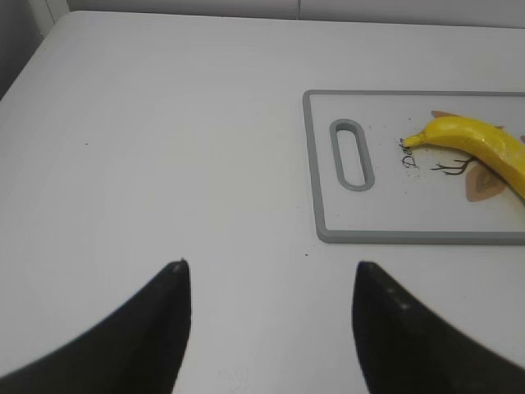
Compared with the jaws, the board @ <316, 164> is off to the right.
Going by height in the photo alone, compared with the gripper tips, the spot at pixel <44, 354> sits lower.
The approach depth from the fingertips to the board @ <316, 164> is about 32.7 centimetres.
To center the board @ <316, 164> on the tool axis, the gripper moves 5.3 centimetres right and 6.3 centimetres down.
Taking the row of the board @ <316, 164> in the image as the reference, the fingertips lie below it.
